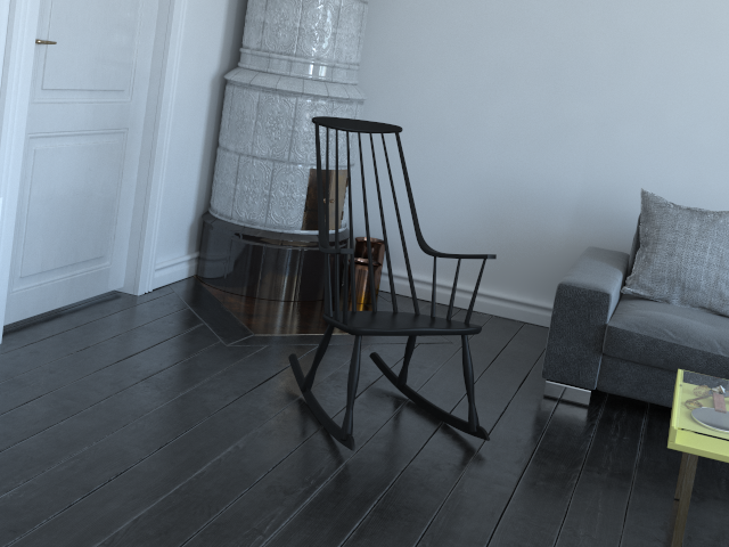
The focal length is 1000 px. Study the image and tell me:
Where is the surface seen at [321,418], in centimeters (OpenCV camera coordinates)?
(-14, 49, 353)

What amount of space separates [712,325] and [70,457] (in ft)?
8.28

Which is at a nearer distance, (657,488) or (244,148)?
(657,488)

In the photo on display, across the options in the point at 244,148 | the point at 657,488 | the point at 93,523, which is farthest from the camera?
the point at 244,148

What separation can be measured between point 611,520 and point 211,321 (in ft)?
6.81

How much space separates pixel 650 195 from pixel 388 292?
63.2 inches

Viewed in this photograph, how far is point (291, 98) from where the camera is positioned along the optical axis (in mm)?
4790

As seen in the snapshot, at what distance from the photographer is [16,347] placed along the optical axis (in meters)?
3.88

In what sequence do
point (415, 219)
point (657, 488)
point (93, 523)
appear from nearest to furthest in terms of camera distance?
point (93, 523)
point (657, 488)
point (415, 219)

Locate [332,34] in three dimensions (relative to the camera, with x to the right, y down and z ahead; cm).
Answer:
(-16, -116, 481)

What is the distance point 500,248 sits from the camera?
525 cm

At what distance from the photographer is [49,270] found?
4217mm

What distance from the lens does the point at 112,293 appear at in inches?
187

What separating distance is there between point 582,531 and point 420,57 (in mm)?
2937

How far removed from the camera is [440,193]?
5.30m

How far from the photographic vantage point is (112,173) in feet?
14.6

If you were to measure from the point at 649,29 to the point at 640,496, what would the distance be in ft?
8.21

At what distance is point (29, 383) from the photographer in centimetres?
355

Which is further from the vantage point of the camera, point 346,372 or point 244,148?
point 244,148

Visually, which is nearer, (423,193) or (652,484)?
(652,484)

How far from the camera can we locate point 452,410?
3.86 m

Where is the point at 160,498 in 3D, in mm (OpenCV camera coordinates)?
(-552, 606, 2871)

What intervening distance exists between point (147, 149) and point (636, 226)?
241 centimetres
